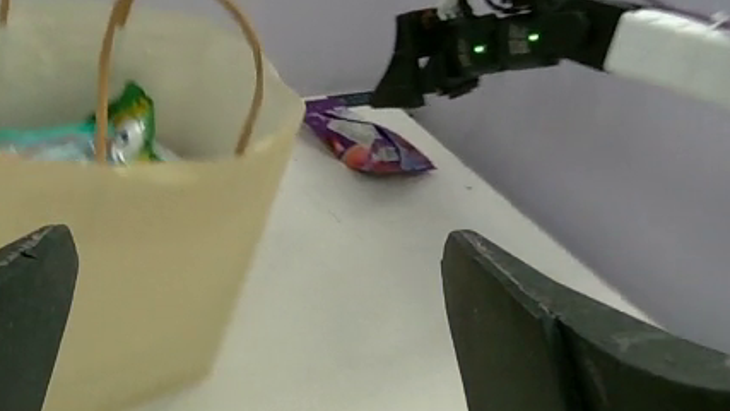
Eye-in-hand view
Q1. open gripper how much for the dark purple candy bar at x=358, y=142?
A1. Roughly 2.5 inches.

